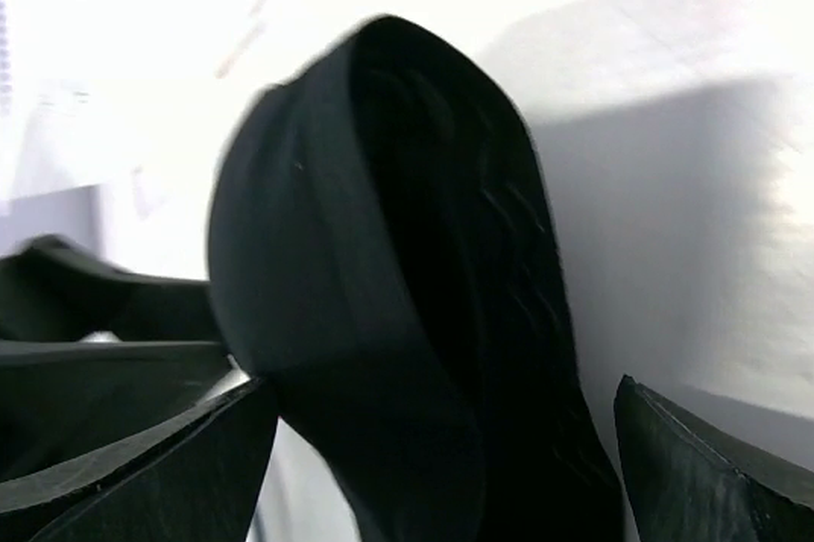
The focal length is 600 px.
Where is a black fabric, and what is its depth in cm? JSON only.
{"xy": [386, 284], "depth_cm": 11.1}
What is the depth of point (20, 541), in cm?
6.5
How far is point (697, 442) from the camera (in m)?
0.10
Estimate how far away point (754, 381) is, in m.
0.13
